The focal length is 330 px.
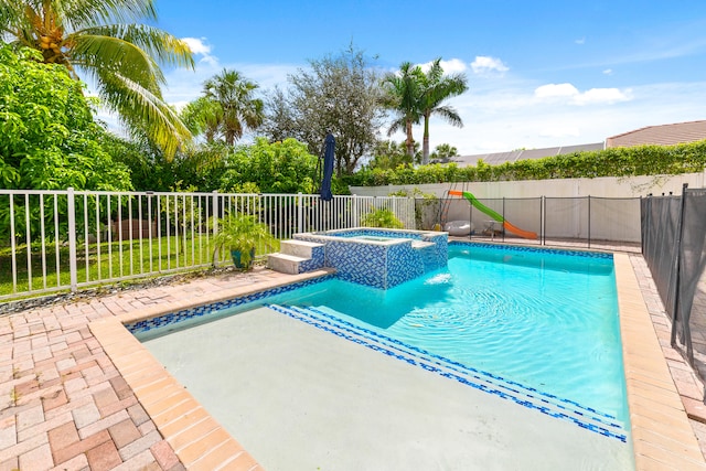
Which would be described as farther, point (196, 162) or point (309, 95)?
point (309, 95)

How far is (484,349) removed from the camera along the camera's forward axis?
3.76 m

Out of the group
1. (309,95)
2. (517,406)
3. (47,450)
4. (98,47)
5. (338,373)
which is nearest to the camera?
(47,450)

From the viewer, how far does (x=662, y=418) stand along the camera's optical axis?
6.70 ft

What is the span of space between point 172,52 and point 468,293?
9.78m

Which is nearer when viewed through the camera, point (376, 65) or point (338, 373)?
point (338, 373)

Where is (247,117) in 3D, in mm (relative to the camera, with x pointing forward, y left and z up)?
(18359, 5821, 6522)

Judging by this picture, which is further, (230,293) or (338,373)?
(230,293)

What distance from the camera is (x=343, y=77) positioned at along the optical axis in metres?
17.2

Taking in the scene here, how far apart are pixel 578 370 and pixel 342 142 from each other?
16.0 m

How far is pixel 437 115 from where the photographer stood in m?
21.5

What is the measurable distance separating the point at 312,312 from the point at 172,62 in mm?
8681

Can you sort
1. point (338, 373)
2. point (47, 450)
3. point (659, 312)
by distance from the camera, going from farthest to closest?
point (659, 312), point (338, 373), point (47, 450)

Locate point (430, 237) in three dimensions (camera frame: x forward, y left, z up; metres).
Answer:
(7.87, -1.84, -0.05)

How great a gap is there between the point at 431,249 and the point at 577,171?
26.1 feet

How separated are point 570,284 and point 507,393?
16.0ft

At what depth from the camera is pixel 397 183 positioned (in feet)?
52.0

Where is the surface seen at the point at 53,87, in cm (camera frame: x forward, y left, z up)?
(634, 571, 282)

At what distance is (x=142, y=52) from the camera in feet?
26.2

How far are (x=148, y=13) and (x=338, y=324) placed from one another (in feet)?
31.5

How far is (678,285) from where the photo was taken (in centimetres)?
298

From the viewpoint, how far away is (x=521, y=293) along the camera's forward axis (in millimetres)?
5895

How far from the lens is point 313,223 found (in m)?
8.62
